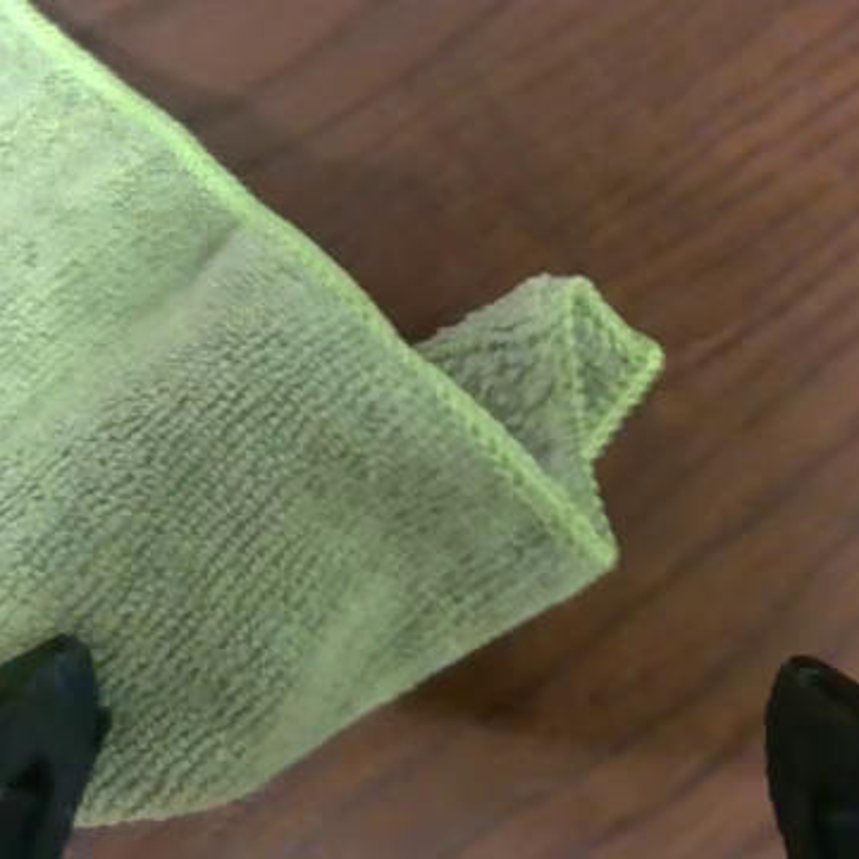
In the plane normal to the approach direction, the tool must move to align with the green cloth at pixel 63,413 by 0.052 meters left and 0.027 meters up.
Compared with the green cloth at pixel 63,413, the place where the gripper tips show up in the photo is lower.
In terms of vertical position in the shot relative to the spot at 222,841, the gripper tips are further up.
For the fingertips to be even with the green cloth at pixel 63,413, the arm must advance 0.029 meters.
